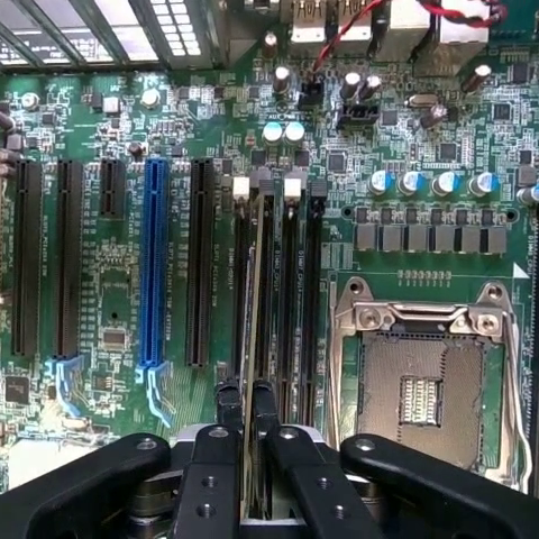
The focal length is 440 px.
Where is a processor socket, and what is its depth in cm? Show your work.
Location: (428, 387)
Endpoints: (331, 381), (519, 386)
Span in the image = sqrt((519 - 331)^2 + (386 - 381)^2) = 188 px
Physical span ≈ 7.4 cm
Depth = focal length * physical span / span in the image = 440 * 7.4 / 188 = 17.3 cm
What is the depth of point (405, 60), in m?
0.185
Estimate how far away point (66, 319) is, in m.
0.198
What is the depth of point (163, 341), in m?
0.199
